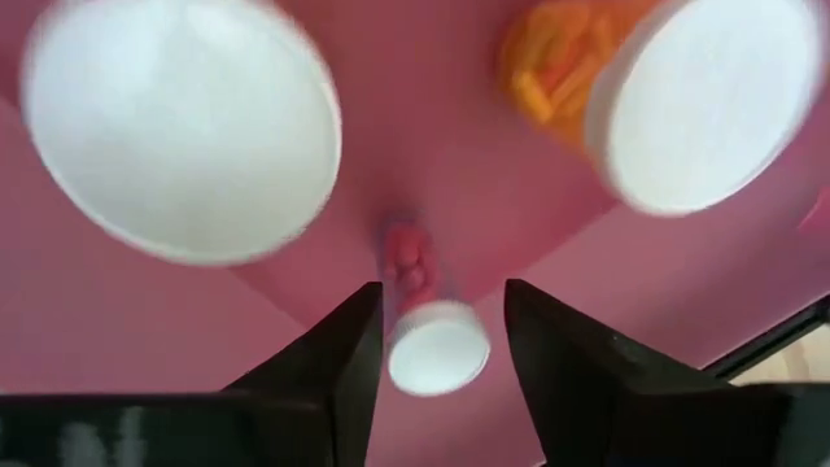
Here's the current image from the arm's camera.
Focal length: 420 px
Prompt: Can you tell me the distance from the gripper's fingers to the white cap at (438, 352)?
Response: 0.017 metres

